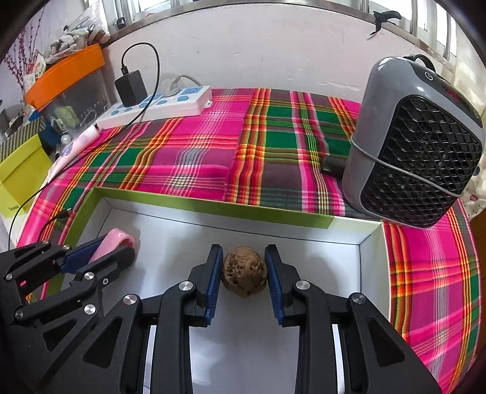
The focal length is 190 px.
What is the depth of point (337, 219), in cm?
10.2
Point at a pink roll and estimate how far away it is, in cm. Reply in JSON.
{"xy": [115, 238], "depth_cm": 11.8}
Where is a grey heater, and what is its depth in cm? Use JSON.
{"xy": [383, 178], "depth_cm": 9.9}
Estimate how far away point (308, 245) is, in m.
0.128
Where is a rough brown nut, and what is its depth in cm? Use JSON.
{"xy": [243, 277], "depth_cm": 9.2}
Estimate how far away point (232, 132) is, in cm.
22.3
